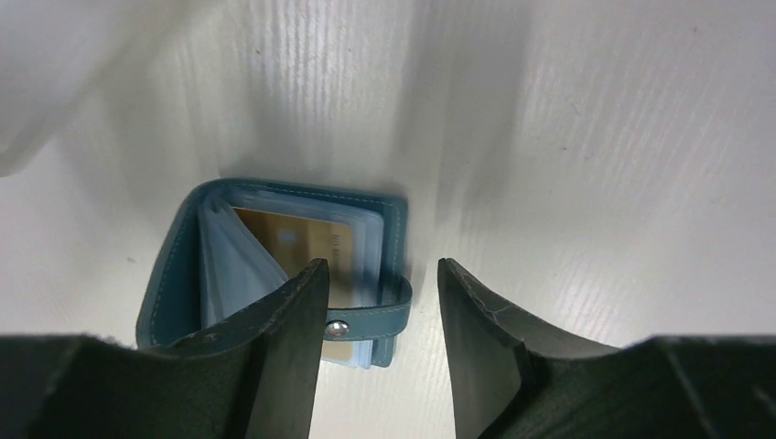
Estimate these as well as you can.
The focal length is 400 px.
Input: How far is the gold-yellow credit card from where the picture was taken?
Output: 16.1 centimeters.
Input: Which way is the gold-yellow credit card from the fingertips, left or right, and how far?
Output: Left by 3.3 centimeters.
